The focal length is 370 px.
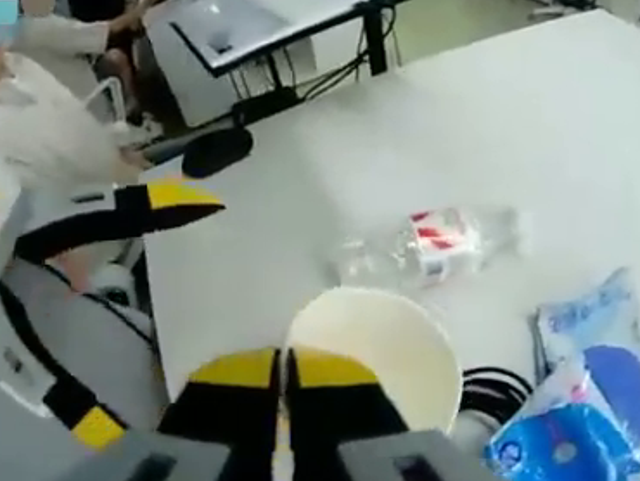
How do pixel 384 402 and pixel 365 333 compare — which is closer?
pixel 384 402

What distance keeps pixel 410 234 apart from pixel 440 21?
2.72 meters

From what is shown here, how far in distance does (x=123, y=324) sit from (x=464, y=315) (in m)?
0.32

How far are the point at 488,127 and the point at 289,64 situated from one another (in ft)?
5.80

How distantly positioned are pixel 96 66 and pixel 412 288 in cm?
160.1

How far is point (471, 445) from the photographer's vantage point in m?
0.22

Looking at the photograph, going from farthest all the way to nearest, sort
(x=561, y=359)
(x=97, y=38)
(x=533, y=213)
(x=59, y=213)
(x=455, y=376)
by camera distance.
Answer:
(x=97, y=38) → (x=533, y=213) → (x=561, y=359) → (x=59, y=213) → (x=455, y=376)

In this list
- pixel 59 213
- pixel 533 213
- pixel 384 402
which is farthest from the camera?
pixel 533 213

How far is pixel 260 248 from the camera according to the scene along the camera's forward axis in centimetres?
36.2

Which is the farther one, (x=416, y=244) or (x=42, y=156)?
(x=42, y=156)

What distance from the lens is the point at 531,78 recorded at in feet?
1.52

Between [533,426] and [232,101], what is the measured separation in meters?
1.91

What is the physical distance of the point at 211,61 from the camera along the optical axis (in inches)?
13.71

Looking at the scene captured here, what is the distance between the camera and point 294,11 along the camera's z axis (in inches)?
15.20

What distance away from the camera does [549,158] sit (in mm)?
364

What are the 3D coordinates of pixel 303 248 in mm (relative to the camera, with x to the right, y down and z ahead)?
(-16, 8, 354)

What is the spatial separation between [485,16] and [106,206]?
10.120 feet

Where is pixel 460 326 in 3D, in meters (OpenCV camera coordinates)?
(0.117, 0.073, 0.280)

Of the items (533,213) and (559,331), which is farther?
(533,213)

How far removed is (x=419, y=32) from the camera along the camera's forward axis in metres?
2.22

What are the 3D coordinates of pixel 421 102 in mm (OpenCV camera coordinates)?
(144, -185, 464)

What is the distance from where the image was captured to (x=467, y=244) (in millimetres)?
265

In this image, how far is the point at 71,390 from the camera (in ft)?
0.44
